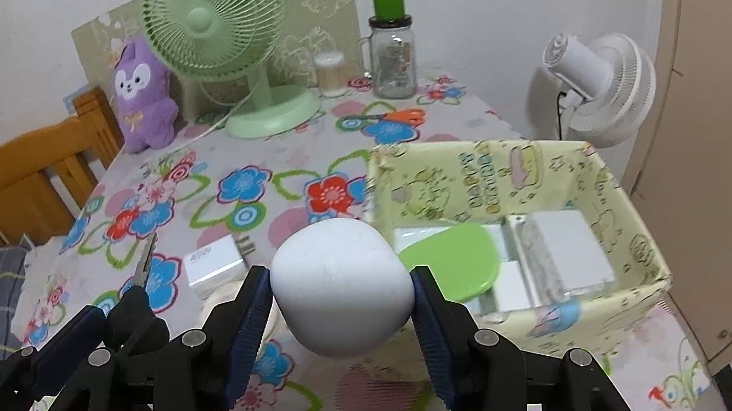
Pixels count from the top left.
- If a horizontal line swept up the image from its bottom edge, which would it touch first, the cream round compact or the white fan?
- the cream round compact
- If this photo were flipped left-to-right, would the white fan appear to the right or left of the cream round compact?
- left
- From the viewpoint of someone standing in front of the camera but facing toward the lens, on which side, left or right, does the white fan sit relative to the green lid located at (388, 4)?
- left
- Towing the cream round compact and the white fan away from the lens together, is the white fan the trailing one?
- no
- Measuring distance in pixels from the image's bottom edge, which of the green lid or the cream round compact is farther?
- the green lid
